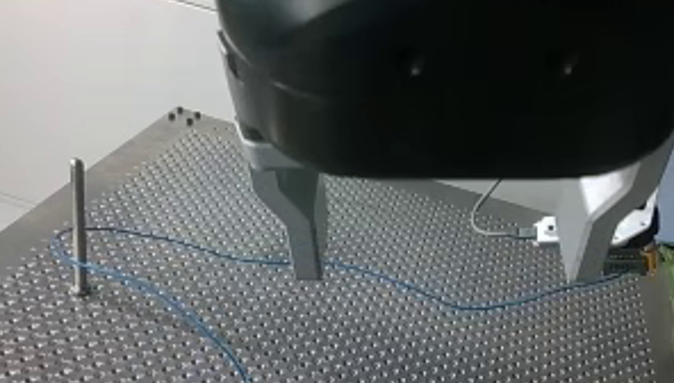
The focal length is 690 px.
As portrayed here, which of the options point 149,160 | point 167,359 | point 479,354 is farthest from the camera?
point 149,160

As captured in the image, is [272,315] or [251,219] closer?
[272,315]

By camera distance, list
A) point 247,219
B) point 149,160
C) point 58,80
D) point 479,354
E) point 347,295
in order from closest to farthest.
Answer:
point 479,354
point 347,295
point 247,219
point 149,160
point 58,80

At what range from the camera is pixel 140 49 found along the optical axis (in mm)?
1670

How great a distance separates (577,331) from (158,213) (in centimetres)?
54.8

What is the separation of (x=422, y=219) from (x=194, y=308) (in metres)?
0.378

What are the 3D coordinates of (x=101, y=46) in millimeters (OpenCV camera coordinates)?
(-547, -335, 1697)

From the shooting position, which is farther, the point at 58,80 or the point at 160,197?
the point at 58,80

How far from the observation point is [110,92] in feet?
5.735

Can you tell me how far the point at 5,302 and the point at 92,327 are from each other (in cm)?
9.1

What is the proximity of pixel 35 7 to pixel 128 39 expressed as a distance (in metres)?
0.233

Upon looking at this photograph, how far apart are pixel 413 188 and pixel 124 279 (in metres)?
0.474

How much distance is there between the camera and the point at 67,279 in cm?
76.6

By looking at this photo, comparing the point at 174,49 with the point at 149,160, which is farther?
the point at 174,49

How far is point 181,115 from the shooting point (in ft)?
3.804

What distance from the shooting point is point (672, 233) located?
41.91 inches

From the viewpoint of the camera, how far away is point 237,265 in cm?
83.6

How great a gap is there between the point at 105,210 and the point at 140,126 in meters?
0.922

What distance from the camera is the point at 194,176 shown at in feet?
3.276

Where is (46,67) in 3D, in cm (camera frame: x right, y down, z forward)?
(-69.8, -29.7, 176.6)

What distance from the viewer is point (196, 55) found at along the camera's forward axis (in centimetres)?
163.8

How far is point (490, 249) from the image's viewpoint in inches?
37.77

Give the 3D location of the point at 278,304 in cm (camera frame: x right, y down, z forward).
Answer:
(-6.6, 12.8, 78.5)
